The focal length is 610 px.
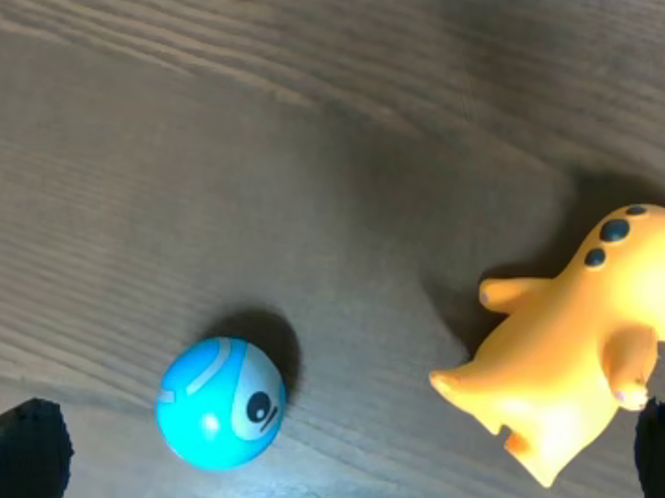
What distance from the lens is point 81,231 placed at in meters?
0.341

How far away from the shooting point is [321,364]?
0.323 metres

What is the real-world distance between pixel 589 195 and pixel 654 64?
0.088 m

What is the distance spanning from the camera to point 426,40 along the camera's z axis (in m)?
0.346

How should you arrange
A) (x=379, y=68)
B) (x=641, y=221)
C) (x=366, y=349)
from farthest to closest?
1. (x=379, y=68)
2. (x=366, y=349)
3. (x=641, y=221)

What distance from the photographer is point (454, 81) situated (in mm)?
341

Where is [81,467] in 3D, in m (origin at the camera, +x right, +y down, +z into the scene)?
(-0.130, 0.113, 0.323)

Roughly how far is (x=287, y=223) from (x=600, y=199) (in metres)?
0.171

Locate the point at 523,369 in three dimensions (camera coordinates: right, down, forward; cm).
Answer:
(8.2, 5.2, 26.2)

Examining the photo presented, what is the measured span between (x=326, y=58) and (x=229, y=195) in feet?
0.318

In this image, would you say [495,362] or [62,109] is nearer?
[495,362]

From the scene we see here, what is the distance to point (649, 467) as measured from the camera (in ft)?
0.308

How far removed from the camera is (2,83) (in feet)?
1.171

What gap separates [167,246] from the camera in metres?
0.337

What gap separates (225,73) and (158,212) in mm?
89

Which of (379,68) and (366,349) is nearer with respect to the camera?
(366,349)

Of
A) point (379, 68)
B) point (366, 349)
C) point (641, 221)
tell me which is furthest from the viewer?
point (379, 68)

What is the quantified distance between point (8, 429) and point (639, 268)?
9.88 inches

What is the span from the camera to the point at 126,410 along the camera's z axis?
32.5 cm

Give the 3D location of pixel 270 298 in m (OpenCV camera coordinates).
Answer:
(-0.033, 0.026, 0.329)

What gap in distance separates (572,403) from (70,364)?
252 millimetres

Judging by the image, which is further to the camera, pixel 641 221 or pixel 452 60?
pixel 452 60

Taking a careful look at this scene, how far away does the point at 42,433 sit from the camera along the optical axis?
92mm
